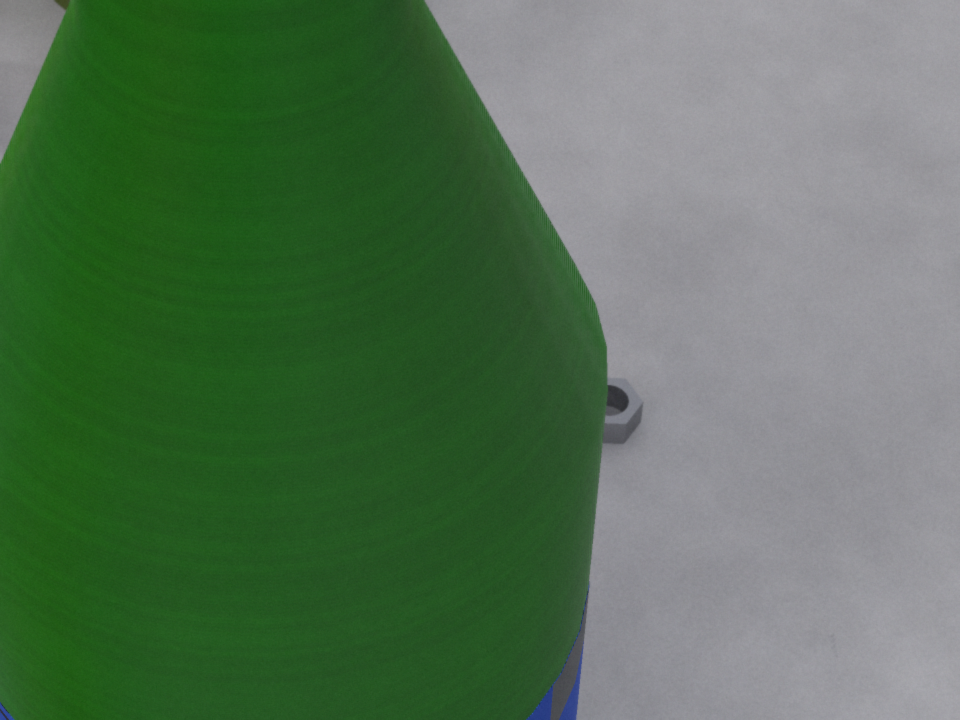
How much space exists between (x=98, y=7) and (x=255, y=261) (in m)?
0.027

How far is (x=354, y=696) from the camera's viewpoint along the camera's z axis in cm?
24.7

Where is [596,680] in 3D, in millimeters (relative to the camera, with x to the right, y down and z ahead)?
(23, 62, 459)

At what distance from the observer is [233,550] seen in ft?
0.764

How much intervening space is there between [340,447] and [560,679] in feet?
0.202

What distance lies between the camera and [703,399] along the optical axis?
50.8 cm

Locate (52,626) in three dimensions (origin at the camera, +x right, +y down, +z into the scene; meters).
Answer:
(-0.044, 0.028, 0.246)

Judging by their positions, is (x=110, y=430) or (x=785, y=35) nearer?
(x=110, y=430)

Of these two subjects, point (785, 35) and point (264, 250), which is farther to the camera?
point (785, 35)

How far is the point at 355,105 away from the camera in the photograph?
21.8 centimetres

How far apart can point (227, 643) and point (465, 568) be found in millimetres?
25

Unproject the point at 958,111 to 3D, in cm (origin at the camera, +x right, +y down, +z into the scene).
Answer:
(11.6, -6.0, 57.3)

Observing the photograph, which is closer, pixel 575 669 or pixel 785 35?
pixel 575 669

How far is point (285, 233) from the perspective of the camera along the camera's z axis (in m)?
0.219

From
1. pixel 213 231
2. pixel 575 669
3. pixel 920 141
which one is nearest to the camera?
pixel 213 231

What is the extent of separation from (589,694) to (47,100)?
0.254m

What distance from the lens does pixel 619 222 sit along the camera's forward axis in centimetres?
54.4

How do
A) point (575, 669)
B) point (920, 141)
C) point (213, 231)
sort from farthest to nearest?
point (920, 141) > point (575, 669) > point (213, 231)

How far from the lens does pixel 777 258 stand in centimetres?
53.8

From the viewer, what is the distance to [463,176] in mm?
231

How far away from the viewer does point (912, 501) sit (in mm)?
491

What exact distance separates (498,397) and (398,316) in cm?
1.7
